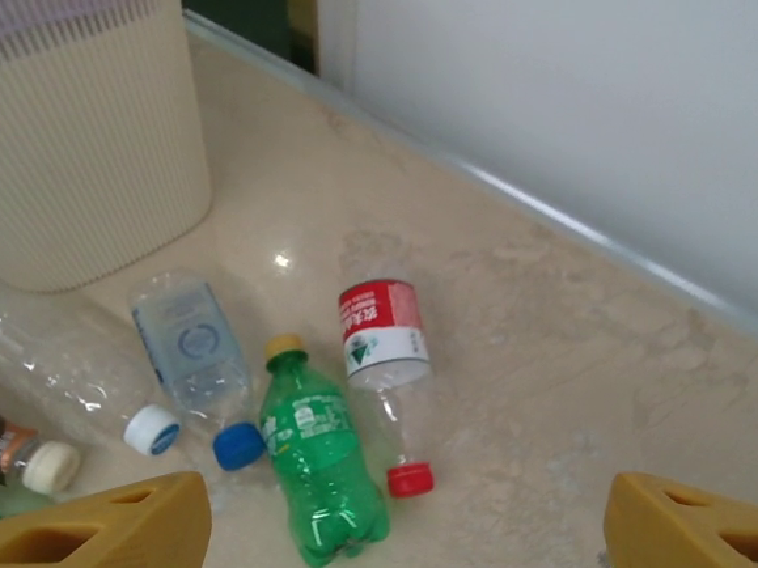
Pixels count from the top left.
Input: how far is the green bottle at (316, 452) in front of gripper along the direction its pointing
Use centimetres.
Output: 18.1cm
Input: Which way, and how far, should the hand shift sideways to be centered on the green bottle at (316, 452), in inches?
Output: left 2.3in
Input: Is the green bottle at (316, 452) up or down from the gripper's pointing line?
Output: down
